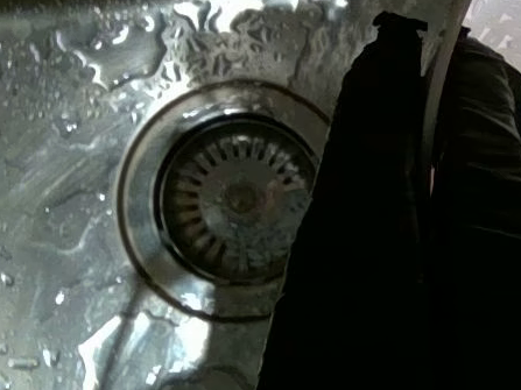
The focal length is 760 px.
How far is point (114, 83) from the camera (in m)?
0.381
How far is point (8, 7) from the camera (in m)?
0.375
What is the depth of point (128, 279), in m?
0.368
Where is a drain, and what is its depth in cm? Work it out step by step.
Position in the image: (219, 162)
Endpoints: (176, 305), (248, 82)
Apparent size = √((248 − 176)² + (305 − 82)²) = 234 px
Real size ≈ 11.6 cm
Depth = focal length × real size / apparent size = 760 × 11.6 / 234 = 37.7 cm
